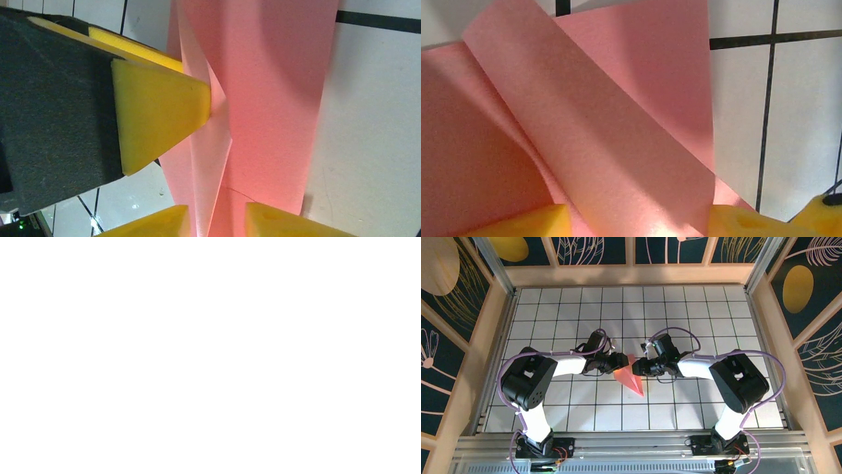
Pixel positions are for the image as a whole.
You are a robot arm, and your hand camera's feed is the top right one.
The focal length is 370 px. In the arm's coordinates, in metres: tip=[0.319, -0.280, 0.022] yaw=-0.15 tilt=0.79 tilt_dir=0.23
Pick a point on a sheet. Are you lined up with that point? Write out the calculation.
Sheet: pixel (616, 141)
Going straight down, the gripper lands at: (637, 221)
Offset right in the image ≈ -0.005 m
Offset up in the image ≈ 0.022 m
Image right, in the arm's axes = (cos(yaw), sin(yaw)) = (cos(-0.15), sin(-0.15)) = (0.989, -0.149)
Image up, in the arm's axes = (-sin(yaw), cos(yaw)) = (0.149, 0.989)
Move = offset right × image right + offset up × image up = -0.005 × (0.989, -0.149) + 0.022 × (0.149, 0.989) = (-0.002, 0.023) m
New position = tip + move = (0.319, -0.280) + (-0.002, 0.023) = (0.317, -0.257) m
Distance to move = √((-0.002)² + 0.023²) = 0.023 m
Lined up (within 0.02 m)? 0.023 ≥ 0.02, so no
